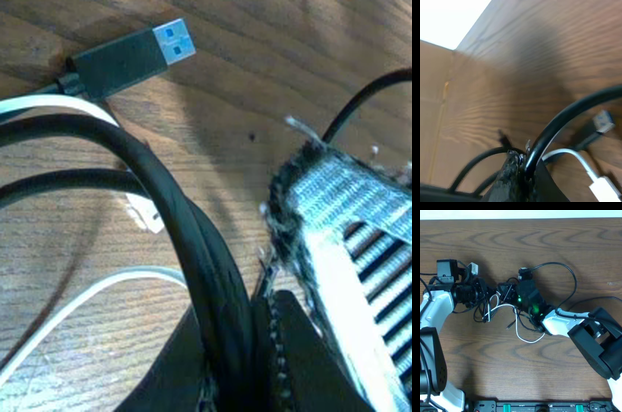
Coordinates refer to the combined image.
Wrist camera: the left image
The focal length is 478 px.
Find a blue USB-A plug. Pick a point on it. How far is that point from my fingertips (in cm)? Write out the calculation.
Where the fingertips would meet: pixel (241, 317), depth ≈ 9.5 cm
Blue USB-A plug: pixel (134, 51), depth ≈ 14.8 cm
Forward = object depth - fingertip depth = 14.8 - 9.5 = 5.3 cm
Right of the fingertips ≈ -3.4 cm
Down from the fingertips ≈ -6.4 cm
Straight-line distance = √(forward² + right² + down²) = √(5.3² + (-3.4)² + (-6.4)²) = 9.0 cm
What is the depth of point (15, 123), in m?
0.124
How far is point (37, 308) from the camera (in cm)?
14.5
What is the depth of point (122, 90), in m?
0.149
